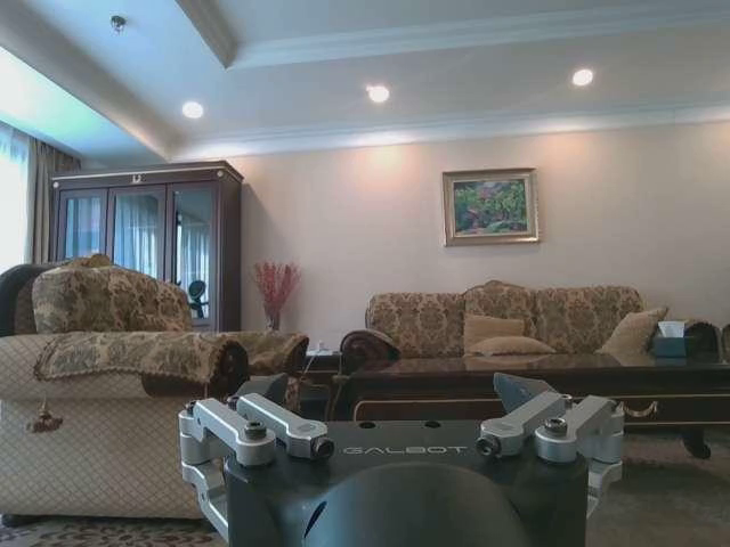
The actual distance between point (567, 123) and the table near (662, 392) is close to 9.8 feet.
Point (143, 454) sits 5.1 feet from the camera.
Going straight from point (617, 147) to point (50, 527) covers 14.5 feet.
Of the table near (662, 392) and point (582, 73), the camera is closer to the table near (662, 392).
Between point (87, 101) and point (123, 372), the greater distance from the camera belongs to point (87, 101).
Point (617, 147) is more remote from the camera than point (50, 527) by 7.3 feet.
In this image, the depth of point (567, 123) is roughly 12.7 feet.
